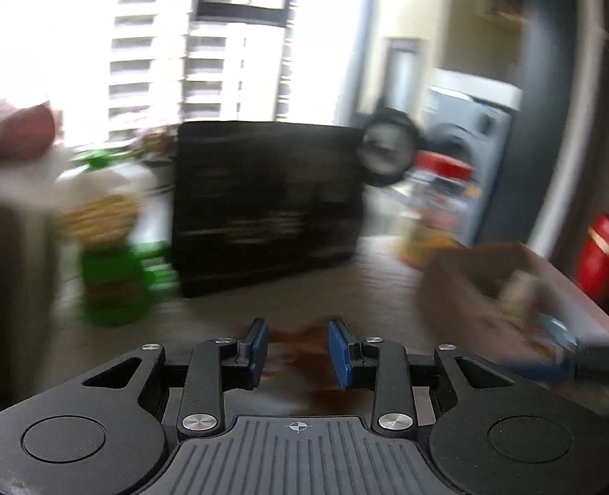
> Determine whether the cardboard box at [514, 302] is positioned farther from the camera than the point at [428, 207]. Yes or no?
no
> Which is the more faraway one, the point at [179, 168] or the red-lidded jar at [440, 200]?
the red-lidded jar at [440, 200]
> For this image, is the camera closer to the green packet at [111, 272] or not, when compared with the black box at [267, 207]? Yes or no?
yes
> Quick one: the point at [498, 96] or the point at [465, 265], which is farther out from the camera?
the point at [498, 96]
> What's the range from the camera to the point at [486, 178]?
1554 millimetres
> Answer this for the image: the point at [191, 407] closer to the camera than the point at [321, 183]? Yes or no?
yes
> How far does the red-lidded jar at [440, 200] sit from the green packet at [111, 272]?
371 millimetres
